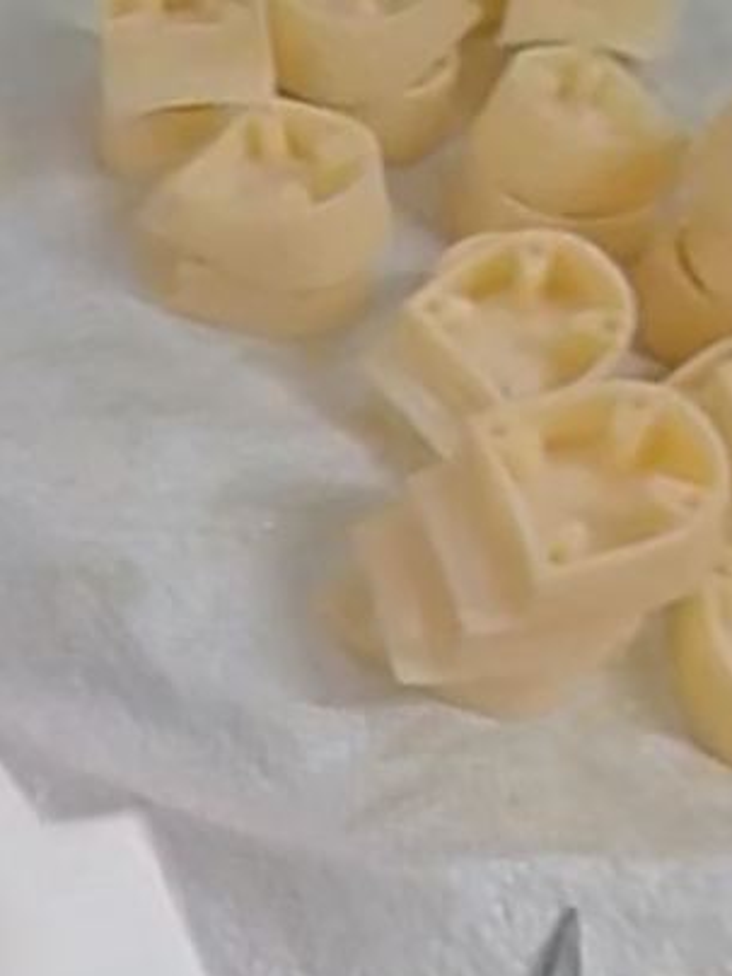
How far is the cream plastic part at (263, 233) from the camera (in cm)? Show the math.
Edges: (135, 219), (392, 219)
Physical size: about 6.9 cm
Size in pixels = 392 - 135 = 257 px
Focal length: about 1420 px
Distance from the camera = focal length * physical size / size in pixels = 1420 * 6.9 / 257 = 38.1 cm
